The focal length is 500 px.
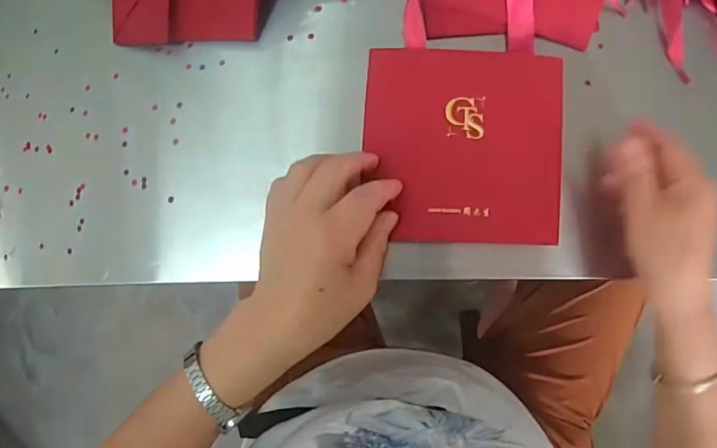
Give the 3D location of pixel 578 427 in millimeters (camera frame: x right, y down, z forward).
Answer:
(233, 219, 466)

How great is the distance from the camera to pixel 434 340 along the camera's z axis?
1117 millimetres

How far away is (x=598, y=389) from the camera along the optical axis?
0.471 metres

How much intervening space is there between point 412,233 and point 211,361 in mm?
159

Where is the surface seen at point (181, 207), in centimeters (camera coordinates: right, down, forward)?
(-13.7, -1.6, 36.5)

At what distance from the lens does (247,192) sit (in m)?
0.362

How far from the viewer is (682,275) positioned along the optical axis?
0.249 metres

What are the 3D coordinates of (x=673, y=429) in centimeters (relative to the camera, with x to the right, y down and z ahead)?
(20.8, 13.7, 26.4)

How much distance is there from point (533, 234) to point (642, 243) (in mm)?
83

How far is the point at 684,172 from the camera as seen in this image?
0.261 m

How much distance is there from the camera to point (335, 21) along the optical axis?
0.370m

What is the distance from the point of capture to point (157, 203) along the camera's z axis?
1.207 feet

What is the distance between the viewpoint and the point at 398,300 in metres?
1.123

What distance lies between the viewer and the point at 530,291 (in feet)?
1.681
